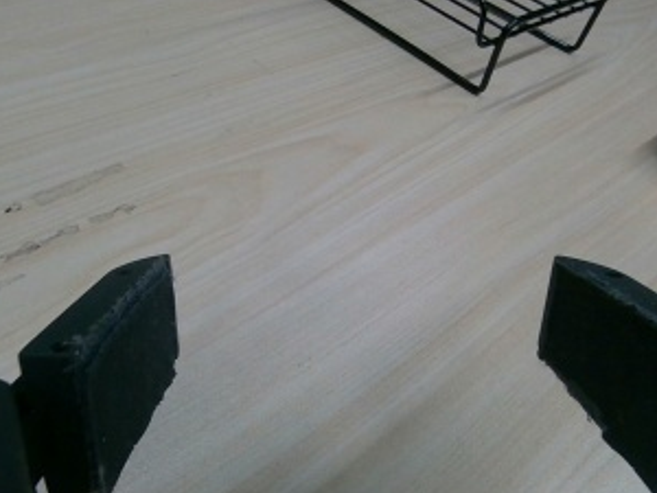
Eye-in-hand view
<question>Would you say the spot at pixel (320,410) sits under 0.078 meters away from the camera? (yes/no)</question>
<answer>no</answer>
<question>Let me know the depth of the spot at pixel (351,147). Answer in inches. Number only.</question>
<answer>9.6</answer>
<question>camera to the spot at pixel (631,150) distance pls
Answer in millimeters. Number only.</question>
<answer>269</answer>
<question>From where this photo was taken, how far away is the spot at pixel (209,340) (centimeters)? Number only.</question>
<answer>16.8</answer>
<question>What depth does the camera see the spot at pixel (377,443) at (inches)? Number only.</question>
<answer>6.0</answer>
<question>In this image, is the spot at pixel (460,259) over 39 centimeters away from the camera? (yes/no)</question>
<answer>no</answer>
